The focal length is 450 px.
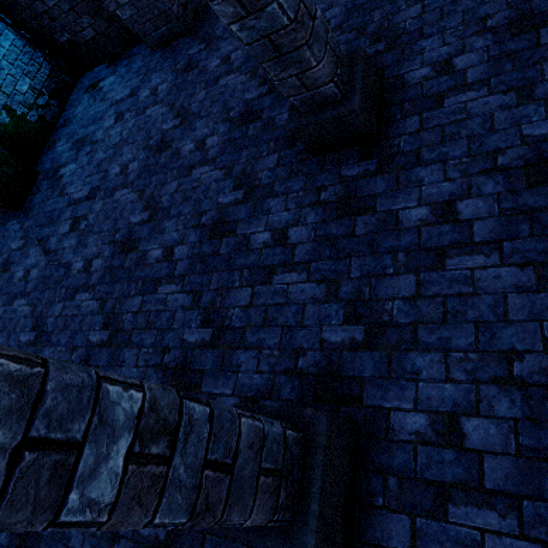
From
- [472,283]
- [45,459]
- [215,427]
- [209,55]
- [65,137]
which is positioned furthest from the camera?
[65,137]

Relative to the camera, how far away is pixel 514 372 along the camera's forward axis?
8.80 ft

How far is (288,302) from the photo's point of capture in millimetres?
3827

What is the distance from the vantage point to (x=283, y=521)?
2.54m

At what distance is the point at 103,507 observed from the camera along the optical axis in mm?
1669

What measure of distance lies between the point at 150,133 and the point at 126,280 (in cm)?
240

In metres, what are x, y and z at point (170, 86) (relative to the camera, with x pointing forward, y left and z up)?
(6.69, 1.58, 2.88)

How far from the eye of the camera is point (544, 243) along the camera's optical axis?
9.28 feet

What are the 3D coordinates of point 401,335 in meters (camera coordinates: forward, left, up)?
(3.16, -0.89, -0.41)

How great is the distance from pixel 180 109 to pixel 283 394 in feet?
14.6

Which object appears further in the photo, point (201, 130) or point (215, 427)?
point (201, 130)

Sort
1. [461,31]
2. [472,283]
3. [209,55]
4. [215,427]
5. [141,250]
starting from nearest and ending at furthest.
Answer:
[215,427] → [472,283] → [461,31] → [141,250] → [209,55]

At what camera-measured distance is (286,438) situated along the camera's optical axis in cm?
257

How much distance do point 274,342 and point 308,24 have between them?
248 cm

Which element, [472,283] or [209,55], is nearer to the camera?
[472,283]

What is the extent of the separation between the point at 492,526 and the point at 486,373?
2.56 ft

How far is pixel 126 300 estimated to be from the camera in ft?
16.9

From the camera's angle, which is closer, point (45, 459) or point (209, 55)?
point (45, 459)

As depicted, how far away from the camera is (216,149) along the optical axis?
5.32 meters

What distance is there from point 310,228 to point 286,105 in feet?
5.72

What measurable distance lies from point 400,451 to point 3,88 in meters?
8.78

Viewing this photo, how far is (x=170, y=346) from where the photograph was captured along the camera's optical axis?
175 inches

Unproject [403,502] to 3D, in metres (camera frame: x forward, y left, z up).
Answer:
(2.79, -0.76, -1.32)
